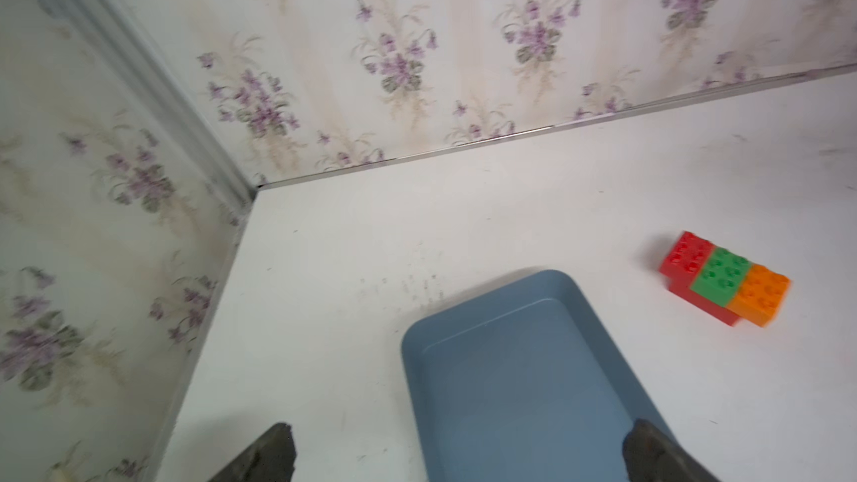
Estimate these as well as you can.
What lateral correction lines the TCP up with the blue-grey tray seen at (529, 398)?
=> 6.4cm to the right
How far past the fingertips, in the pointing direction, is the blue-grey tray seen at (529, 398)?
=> 16.2cm
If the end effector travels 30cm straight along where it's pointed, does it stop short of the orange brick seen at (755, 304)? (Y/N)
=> N
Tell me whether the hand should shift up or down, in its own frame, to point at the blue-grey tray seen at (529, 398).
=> down
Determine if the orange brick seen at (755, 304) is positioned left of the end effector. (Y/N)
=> N
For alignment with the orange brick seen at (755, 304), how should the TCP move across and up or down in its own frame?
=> 26.4cm to the right and 9.2cm down
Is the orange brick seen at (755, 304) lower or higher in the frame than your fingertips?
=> higher
